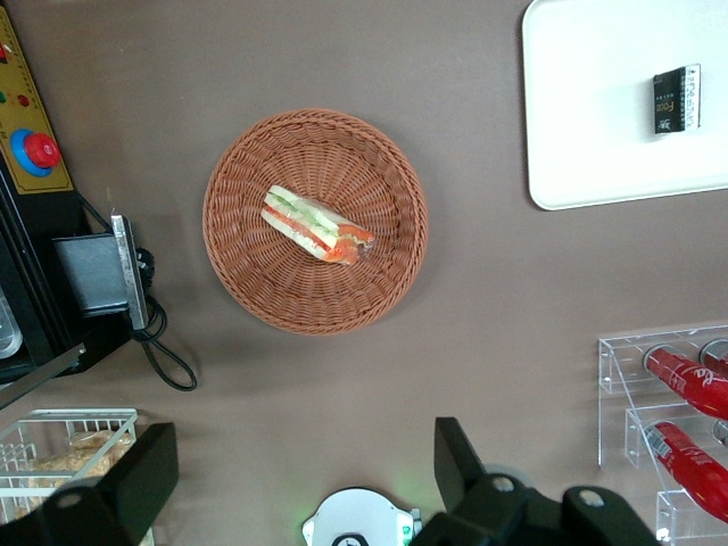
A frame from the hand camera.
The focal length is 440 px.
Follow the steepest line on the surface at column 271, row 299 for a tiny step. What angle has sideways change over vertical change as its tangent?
36°.

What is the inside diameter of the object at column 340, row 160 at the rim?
10.8 inches.

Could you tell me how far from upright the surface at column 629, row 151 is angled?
90°.

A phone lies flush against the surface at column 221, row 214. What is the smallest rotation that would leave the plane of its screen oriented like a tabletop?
61°.

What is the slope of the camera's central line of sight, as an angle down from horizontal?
75°.

